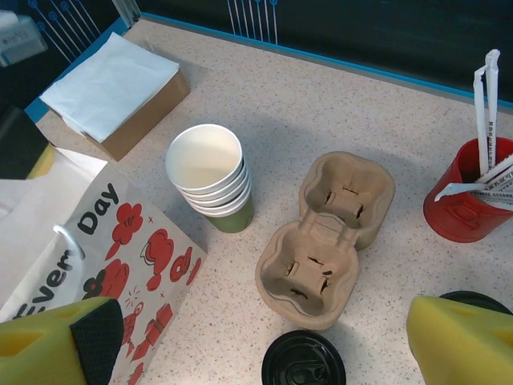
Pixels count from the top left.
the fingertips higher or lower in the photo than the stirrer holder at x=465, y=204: lower
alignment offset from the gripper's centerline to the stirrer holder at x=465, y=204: 9.3 inches to the right, then 3.7 inches down
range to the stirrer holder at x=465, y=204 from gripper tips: 13.9 inches
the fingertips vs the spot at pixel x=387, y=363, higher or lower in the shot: higher
